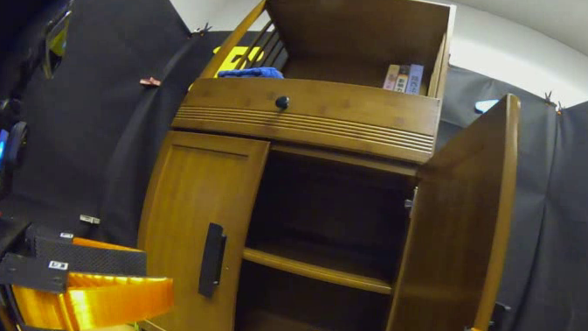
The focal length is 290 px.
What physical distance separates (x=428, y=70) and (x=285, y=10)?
0.563m

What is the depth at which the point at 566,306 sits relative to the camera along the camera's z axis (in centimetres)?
46.4

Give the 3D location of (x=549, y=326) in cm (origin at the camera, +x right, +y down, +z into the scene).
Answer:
(82.1, 61.3, 49.1)

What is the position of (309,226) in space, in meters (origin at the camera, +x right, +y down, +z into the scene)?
(0.043, 0.202, 0.814)

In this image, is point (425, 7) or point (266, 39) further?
point (266, 39)

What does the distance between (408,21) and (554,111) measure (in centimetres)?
90.0

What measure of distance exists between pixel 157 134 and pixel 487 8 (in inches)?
101.74

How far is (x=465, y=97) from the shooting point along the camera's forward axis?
999 millimetres

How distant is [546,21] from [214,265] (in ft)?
9.351

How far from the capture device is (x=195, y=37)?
1.402 meters

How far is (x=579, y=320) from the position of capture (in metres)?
0.382

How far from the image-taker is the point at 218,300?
0.463 meters

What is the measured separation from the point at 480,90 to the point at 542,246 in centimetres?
81.7

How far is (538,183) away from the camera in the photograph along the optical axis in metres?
0.793

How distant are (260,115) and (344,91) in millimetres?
169

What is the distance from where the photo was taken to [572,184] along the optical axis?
664 millimetres

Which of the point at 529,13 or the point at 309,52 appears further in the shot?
the point at 529,13

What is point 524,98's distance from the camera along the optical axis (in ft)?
3.106

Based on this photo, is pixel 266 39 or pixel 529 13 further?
pixel 529 13

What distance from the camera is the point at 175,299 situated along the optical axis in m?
0.494

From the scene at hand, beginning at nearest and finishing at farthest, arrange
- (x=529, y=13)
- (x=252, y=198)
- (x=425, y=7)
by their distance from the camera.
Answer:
1. (x=252, y=198)
2. (x=425, y=7)
3. (x=529, y=13)

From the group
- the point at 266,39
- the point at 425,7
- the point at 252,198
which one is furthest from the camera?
the point at 266,39

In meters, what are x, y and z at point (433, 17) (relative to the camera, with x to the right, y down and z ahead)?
(0.354, -0.525, 0.659)
